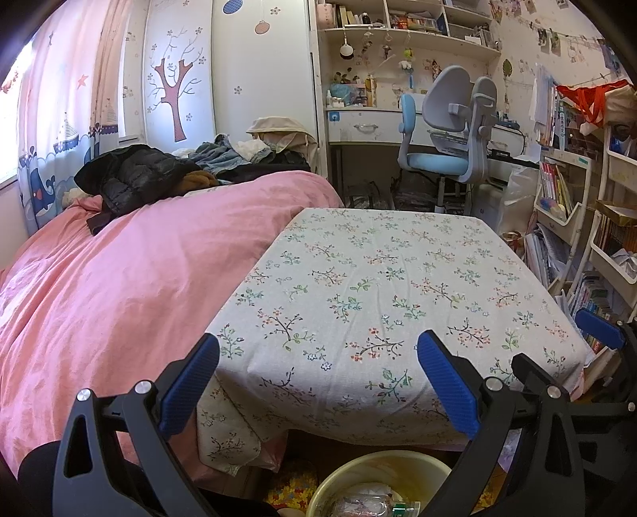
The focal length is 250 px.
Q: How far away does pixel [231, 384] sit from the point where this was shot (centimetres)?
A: Close to 23.5cm.
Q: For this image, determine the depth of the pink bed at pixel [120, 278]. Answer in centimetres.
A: Roughly 28.1cm.
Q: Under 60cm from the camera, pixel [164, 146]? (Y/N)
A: N
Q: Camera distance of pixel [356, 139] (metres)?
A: It's roughly 1.195m from the lens.
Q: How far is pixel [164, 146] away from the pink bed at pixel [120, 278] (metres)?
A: My estimate is 1.521m.
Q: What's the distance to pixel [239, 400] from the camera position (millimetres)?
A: It's roughly 252mm from the lens.
